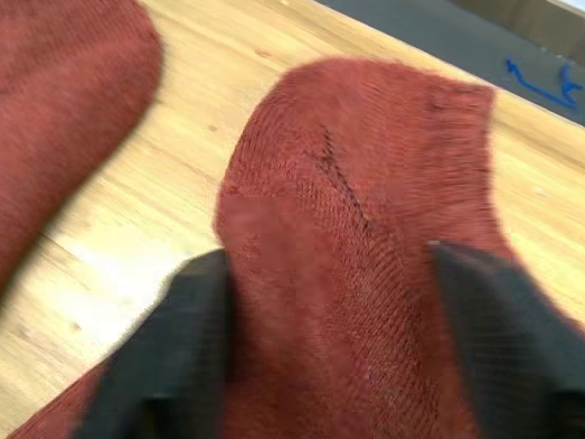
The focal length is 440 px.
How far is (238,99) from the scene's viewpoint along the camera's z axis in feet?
0.424

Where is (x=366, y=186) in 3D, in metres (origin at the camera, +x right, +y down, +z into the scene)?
(0.018, -0.008, 0.108)

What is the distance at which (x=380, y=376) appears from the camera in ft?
0.293

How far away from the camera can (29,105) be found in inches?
4.43

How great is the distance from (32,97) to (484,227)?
0.119 m

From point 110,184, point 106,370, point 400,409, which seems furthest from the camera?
point 110,184

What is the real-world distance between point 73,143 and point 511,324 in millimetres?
108

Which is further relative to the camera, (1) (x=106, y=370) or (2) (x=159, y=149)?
(2) (x=159, y=149)

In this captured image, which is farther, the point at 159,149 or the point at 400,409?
the point at 159,149

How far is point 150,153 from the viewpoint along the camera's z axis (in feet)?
0.399

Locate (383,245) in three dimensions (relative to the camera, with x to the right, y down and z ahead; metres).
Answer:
(0.021, 0.006, 0.101)

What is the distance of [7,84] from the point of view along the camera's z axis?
0.114 m

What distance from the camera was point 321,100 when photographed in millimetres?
121

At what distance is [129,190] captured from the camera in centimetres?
11.7

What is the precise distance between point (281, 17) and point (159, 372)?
0.118m

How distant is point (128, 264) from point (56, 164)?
1.24 inches

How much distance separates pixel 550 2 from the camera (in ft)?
2.830

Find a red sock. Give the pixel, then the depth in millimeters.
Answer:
(375, 281), 98 millimeters
